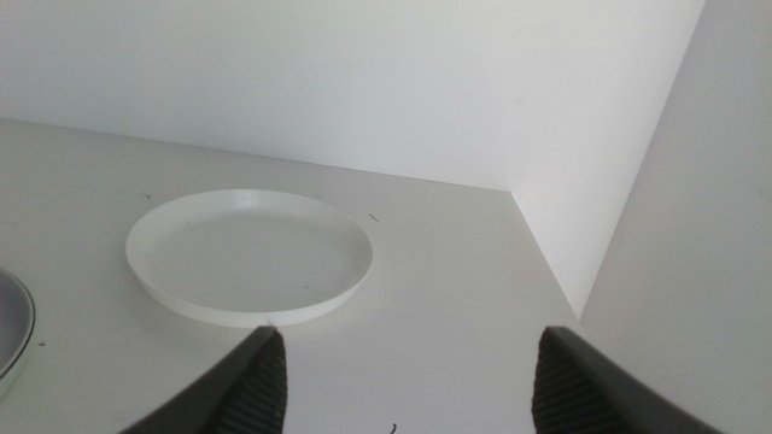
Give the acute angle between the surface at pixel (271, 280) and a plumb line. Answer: 89 deg
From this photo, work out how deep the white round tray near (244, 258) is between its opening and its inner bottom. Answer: 17 millimeters
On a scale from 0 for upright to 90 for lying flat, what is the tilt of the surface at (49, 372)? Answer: 90 deg
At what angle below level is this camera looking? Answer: 26 deg
